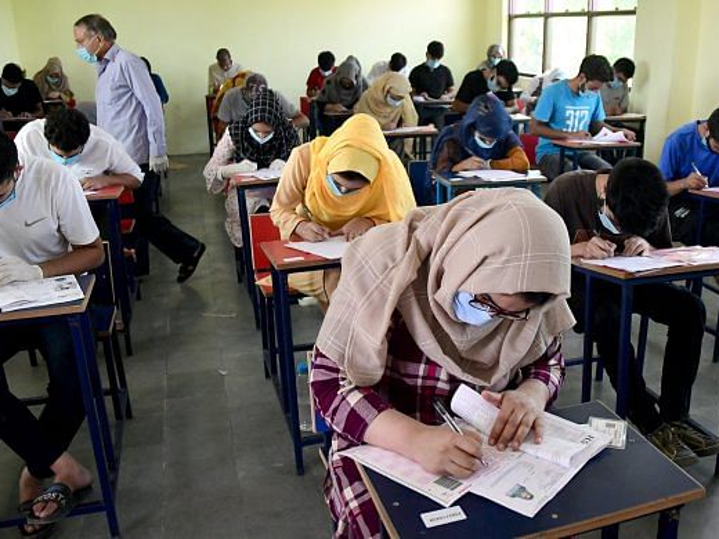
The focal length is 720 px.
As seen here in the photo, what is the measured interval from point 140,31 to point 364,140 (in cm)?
769

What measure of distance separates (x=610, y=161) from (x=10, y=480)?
547 centimetres

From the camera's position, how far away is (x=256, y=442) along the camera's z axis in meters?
2.76

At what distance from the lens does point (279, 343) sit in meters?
2.64

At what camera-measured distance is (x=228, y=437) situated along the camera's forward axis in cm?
281

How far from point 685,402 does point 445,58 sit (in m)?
8.99

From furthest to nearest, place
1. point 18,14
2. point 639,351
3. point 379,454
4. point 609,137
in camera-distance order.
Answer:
point 18,14
point 609,137
point 639,351
point 379,454

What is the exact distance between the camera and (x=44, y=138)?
12.2 ft

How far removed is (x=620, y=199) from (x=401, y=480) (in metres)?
1.50

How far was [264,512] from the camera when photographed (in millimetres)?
2342

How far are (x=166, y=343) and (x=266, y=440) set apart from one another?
1198 mm

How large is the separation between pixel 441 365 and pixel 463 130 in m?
3.26

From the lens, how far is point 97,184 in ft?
11.8

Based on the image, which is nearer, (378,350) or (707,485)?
(378,350)

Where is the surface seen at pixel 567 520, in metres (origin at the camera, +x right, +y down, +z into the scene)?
(0.33, 0.39, 1.13)

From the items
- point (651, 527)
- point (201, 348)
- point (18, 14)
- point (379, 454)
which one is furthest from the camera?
point (18, 14)

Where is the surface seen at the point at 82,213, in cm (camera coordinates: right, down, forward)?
(-96, -19, 252)

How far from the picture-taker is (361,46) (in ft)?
33.7

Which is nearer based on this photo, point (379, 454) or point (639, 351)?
point (379, 454)

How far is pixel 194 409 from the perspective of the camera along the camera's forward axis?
3.04 metres

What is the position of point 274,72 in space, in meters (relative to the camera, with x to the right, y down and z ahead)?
(-1.18, -2.73, 10.03)

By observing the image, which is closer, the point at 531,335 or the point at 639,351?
the point at 531,335

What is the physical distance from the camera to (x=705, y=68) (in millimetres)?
5773
